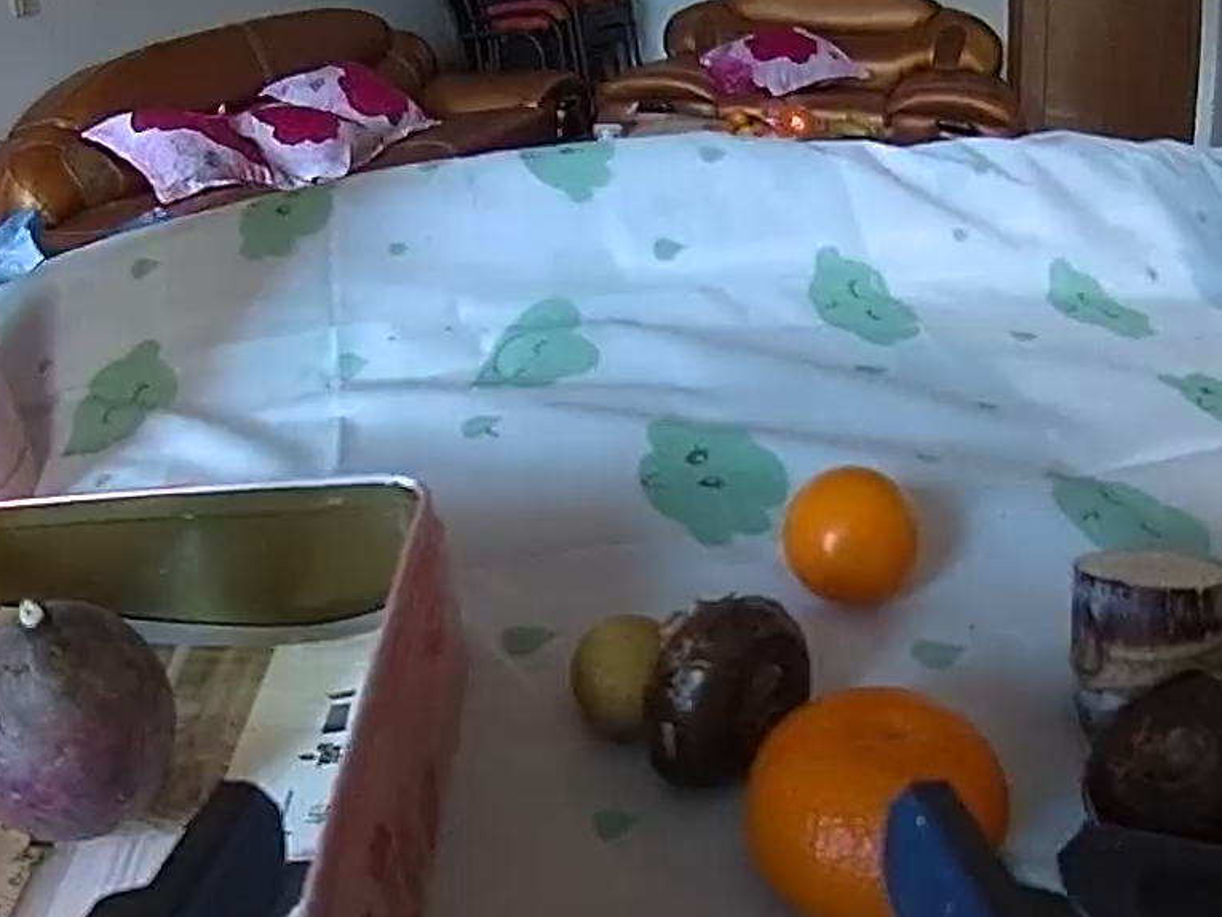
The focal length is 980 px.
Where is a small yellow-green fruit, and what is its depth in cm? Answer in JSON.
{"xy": [615, 670], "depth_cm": 20.2}
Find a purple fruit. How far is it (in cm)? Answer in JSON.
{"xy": [66, 716], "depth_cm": 17.0}
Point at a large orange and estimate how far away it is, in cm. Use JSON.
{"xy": [849, 799], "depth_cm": 14.9}
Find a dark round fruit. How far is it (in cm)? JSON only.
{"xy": [1190, 764], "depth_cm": 14.9}
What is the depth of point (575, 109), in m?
3.372
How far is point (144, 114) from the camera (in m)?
2.161
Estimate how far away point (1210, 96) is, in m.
3.279
